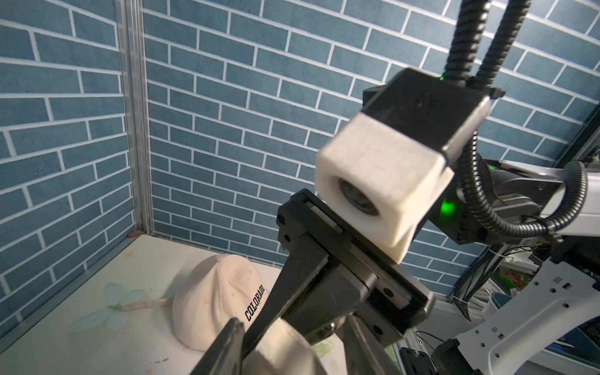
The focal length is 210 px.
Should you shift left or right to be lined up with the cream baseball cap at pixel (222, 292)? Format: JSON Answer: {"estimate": "left"}
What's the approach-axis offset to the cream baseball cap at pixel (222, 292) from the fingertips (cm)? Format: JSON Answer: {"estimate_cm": 22.4}
